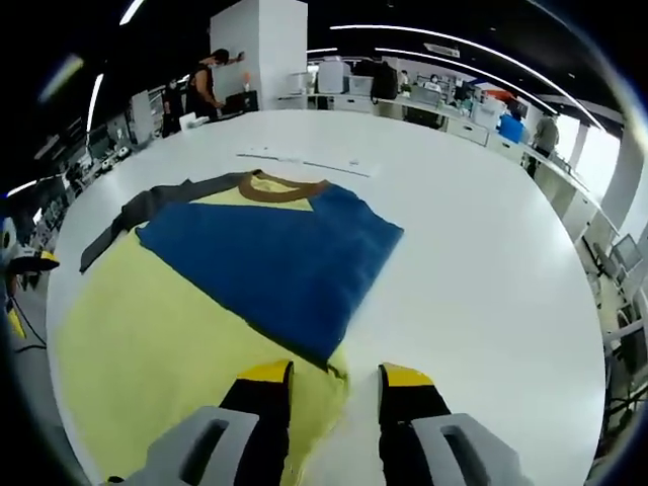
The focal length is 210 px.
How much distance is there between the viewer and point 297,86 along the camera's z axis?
1.812 m

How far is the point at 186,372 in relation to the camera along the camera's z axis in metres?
0.114

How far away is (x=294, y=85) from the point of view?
182.0cm

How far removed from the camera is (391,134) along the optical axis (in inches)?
20.07

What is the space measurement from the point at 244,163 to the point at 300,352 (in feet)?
1.198

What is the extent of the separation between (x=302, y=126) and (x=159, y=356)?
0.669 metres

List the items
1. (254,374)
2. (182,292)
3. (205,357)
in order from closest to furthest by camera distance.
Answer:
(254,374) < (205,357) < (182,292)

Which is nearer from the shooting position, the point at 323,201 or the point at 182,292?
the point at 182,292

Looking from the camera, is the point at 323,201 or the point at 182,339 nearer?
the point at 182,339

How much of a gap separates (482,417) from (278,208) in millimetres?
281

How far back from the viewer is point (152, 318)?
139mm

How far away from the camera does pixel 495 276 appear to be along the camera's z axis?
178 millimetres

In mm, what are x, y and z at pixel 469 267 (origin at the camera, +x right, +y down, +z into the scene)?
(137, 4, 186)

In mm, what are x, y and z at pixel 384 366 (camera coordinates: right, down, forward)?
(27, 54, 102)

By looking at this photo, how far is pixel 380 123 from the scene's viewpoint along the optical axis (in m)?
0.615

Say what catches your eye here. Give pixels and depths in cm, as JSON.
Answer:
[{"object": "blue folded-over sleeve", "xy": [267, 258], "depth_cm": 18.4}]

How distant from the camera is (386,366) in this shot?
0.335 feet

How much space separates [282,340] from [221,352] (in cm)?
4.7
